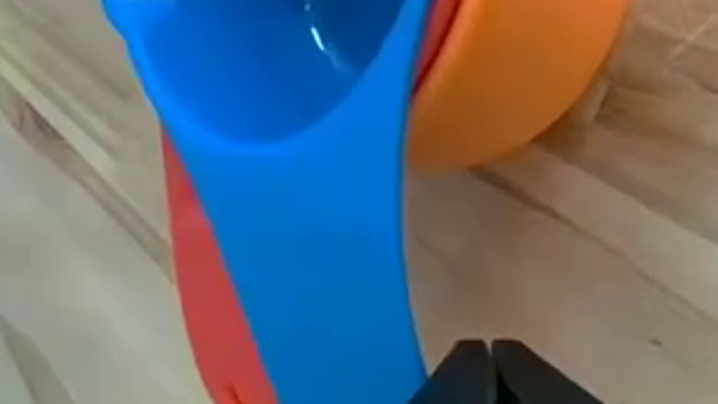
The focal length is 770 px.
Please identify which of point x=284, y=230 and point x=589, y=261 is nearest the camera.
Point x=284, y=230
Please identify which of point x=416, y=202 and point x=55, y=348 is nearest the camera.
Point x=416, y=202
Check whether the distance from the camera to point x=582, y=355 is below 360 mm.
Yes
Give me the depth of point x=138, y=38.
141 mm
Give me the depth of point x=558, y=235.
153 mm
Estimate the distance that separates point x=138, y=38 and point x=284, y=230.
50 mm
